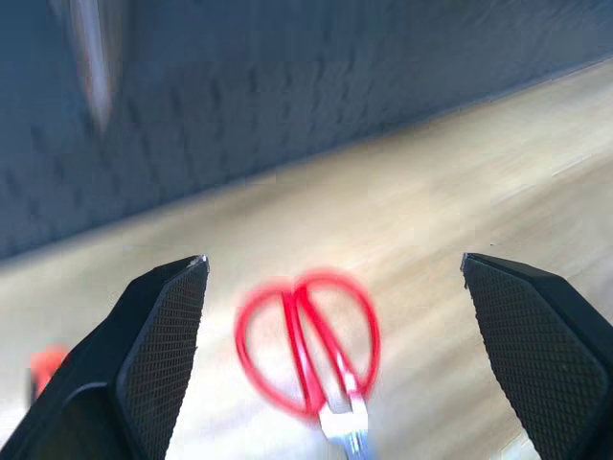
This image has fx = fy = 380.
checking depth order, the scissors located at (307, 349) or the surface at (457, 121) nearer the camera?
Answer:
Going with the scissors located at (307, 349).
checking depth order, the surface at (152, 295) or the surface at (211, 99) nearer the camera?
Answer:
Going with the surface at (152, 295).
checking depth order, the surface at (310, 54) or the surface at (198, 312) nearer the camera?
Answer:
Going with the surface at (198, 312).
checking depth order, the surface at (145, 184) or the surface at (158, 88) nearer the camera?
Answer:
Going with the surface at (158, 88).
what is distance between the surface at (145, 184) and the scissors located at (307, 349)
Report lengths in metres.
Answer:
Around 0.151 m, point to point.
